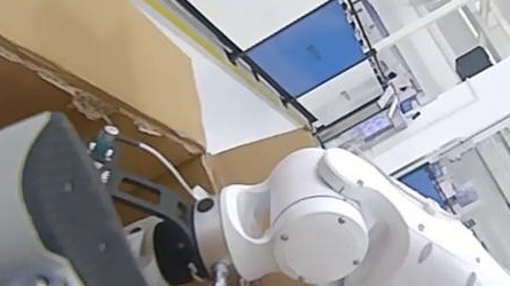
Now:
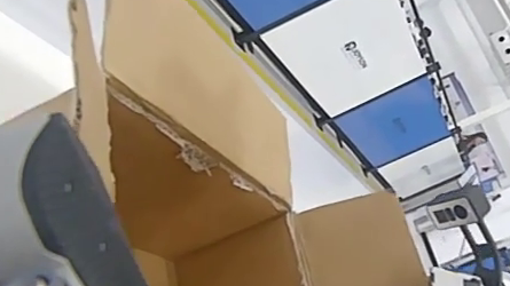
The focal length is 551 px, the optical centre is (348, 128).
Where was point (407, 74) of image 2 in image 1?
[316, 0]
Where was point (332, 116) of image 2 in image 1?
[245, 49]
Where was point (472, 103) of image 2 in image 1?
[386, 25]
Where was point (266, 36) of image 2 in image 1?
out of view
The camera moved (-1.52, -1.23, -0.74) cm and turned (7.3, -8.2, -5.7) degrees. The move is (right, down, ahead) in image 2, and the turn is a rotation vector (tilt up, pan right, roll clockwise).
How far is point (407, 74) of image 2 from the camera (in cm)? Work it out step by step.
Match in image 1: (316, 0)
Lens distortion: small
With the camera's turn undone = (316, 0) rotated by (-7.3, 8.2, 5.7) degrees = (404, 73)
Disparity in x = 404 − 407 = -3 px, too small to triangulate
Estimated depth ≈ 425.3 cm
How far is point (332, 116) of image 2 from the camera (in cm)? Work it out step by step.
Match in image 1: (245, 49)
Lens distortion: small
With the camera's turn undone = (245, 49) rotated by (-7.3, 8.2, 5.7) degrees = (330, 115)
Disparity in x = 330 − 332 = -2 px, too small to triangulate
Estimated depth ≈ 444.6 cm
